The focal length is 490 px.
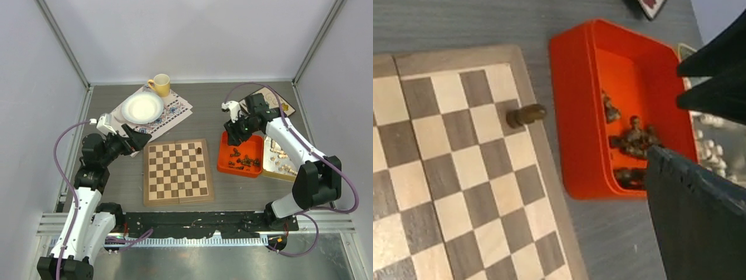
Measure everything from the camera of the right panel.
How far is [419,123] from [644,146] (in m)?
0.330

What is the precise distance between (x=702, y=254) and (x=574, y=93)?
15.77 inches

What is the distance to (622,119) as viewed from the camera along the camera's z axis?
1.998ft

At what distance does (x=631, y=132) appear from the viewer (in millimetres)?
599

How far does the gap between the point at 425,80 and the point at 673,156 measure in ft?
0.910

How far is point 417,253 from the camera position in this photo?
338 millimetres

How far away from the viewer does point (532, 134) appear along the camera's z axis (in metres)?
0.452

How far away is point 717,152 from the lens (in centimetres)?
72.9

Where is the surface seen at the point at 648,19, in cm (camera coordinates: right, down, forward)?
(12.3, -16.8, 68.7)

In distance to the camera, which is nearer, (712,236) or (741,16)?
(712,236)

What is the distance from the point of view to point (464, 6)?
1.477 ft

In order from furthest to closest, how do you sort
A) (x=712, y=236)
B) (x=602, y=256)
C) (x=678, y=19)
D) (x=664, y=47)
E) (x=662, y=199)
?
(x=678, y=19) > (x=664, y=47) > (x=602, y=256) > (x=662, y=199) > (x=712, y=236)

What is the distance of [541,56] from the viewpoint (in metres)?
0.523

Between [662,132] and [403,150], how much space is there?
0.382 m

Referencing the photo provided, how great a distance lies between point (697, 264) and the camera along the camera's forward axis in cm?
11.4

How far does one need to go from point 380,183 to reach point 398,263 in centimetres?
5.3

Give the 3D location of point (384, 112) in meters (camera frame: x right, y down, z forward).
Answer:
(-0.123, -0.019, 0.338)

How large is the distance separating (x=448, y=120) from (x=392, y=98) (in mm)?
51

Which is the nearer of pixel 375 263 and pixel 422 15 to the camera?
pixel 375 263

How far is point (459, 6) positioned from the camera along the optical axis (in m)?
0.446

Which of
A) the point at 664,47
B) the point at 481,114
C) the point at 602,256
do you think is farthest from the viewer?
the point at 664,47

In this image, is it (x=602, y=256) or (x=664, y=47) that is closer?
(x=602, y=256)

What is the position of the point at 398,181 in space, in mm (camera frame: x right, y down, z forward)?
(-111, 29, 337)
